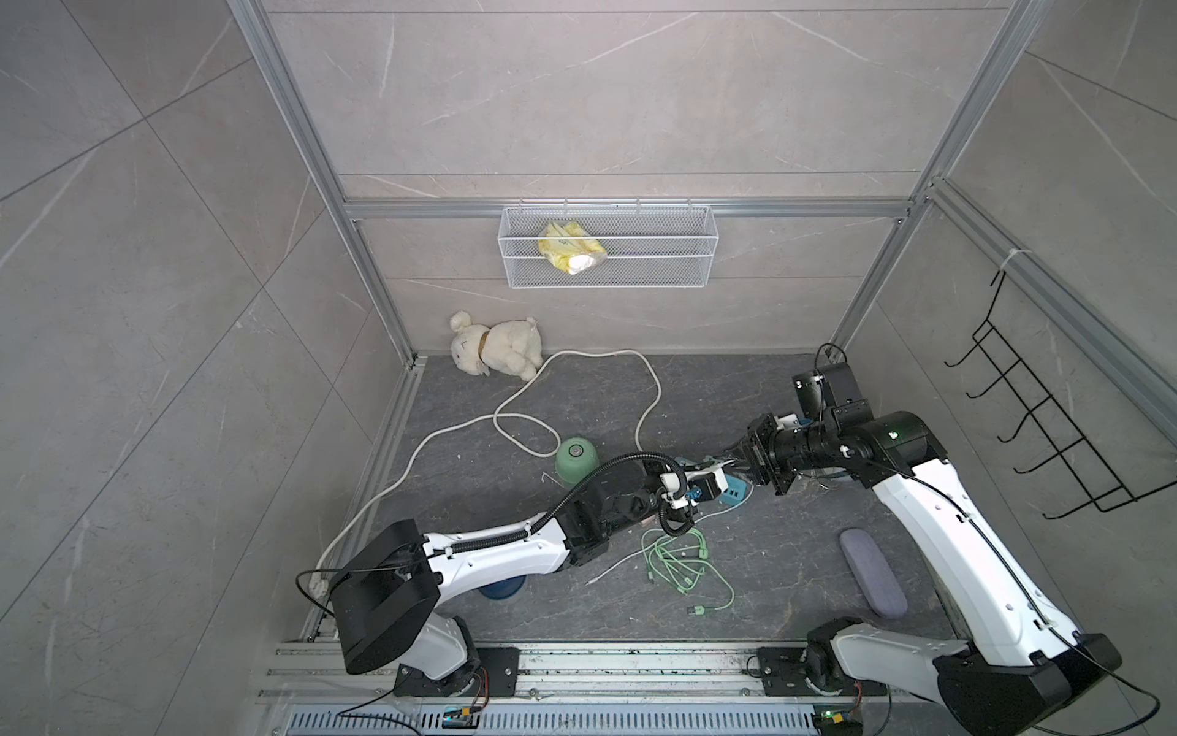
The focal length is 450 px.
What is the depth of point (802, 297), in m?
1.135
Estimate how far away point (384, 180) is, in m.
0.907
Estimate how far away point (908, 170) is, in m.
0.896
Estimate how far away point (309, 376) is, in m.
0.865
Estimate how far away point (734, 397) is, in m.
1.140
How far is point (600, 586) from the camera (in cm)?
84.5
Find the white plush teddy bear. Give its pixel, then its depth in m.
(512, 346), 1.112 m
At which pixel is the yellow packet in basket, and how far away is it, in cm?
(566, 243), 87.1 cm
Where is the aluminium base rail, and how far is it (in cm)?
(722, 688), 74.3 cm
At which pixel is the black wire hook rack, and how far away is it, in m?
(1039, 405), 0.687 m
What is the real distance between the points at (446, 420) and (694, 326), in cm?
69.0
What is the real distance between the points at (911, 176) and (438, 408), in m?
1.164
